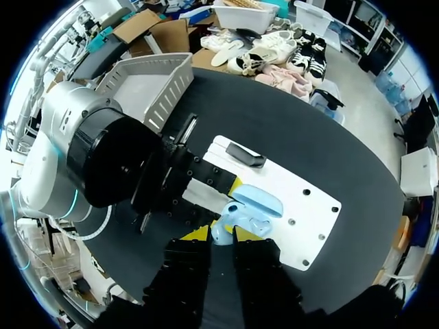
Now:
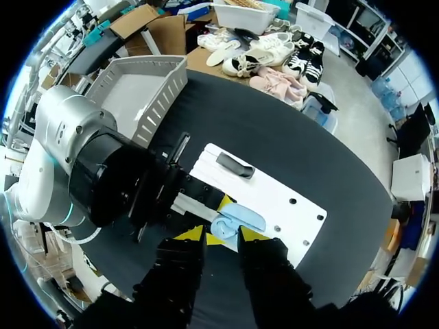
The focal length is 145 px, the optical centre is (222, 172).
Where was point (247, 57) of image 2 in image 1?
[251, 55]
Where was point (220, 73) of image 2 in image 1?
[225, 72]
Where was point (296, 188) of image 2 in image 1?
[309, 179]
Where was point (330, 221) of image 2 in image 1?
[345, 214]
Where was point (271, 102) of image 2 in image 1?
[278, 94]
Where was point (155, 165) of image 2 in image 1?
[161, 147]
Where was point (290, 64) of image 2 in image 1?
[294, 61]
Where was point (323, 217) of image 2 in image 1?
[338, 209]
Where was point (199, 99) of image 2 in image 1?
[206, 94]
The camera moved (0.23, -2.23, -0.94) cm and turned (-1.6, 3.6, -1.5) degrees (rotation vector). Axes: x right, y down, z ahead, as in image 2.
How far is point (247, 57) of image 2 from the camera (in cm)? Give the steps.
In image 1: (251, 55)
Lens distortion: too large to triangulate
Depth by eye: about 47.2 cm
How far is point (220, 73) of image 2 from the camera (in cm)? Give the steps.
In image 1: (225, 72)
Lens distortion: too large to triangulate
Depth by eye: about 58.9 cm
